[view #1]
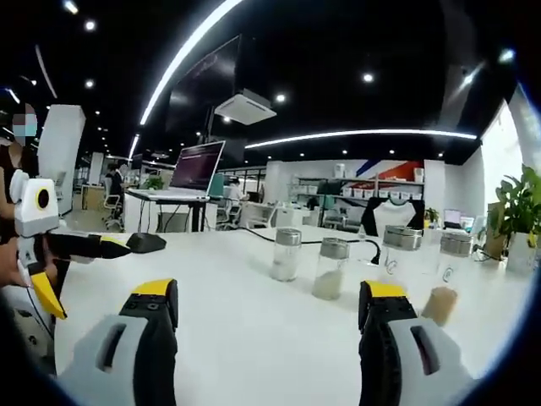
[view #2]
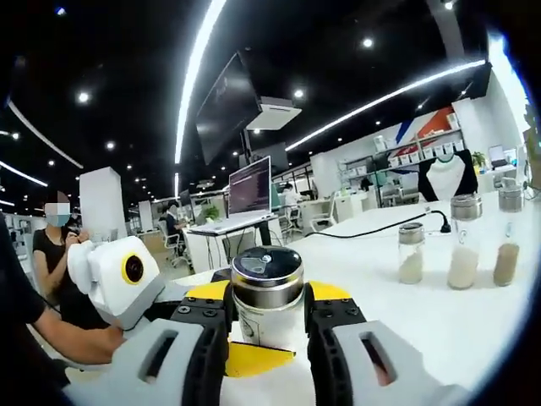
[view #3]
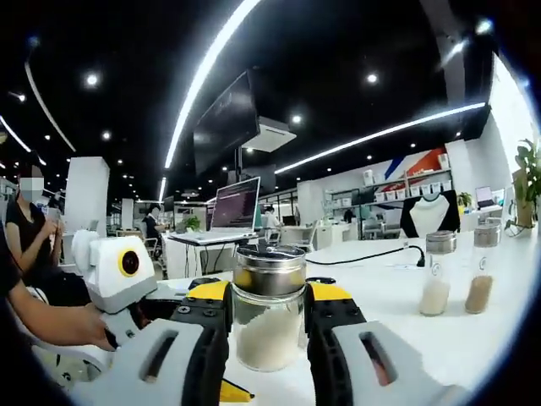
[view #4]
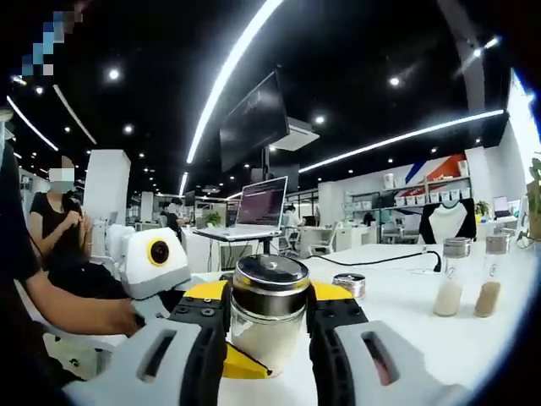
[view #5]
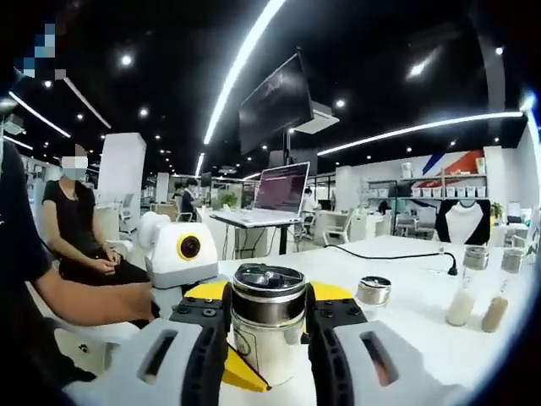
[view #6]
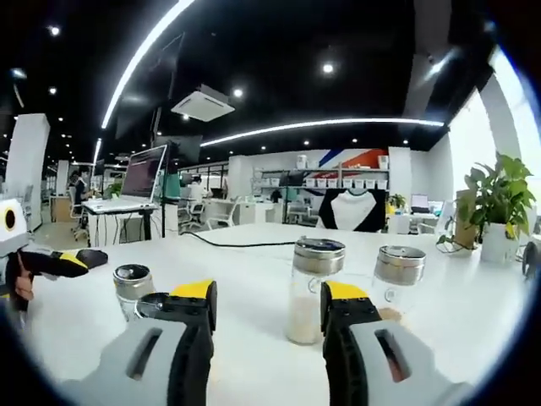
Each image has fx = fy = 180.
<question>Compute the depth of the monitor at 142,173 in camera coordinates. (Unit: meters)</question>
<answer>0.62</answer>
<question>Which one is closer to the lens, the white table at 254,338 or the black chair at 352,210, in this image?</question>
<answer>white table</answer>
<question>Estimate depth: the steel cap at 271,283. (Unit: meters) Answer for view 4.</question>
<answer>0.09</answer>
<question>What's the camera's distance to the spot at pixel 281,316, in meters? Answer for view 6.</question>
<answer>0.22</answer>
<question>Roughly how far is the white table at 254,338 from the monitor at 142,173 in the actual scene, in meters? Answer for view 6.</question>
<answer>0.75</answer>
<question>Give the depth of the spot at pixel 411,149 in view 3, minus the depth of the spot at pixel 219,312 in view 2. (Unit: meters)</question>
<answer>3.65</answer>
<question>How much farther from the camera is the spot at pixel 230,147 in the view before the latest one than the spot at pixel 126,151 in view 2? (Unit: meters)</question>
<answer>2.16</answer>
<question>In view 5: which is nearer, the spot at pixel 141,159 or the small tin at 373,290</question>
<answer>small tin at 373,290</answer>
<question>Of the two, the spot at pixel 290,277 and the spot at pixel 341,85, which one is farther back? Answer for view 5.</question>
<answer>spot at pixel 341,85</answer>
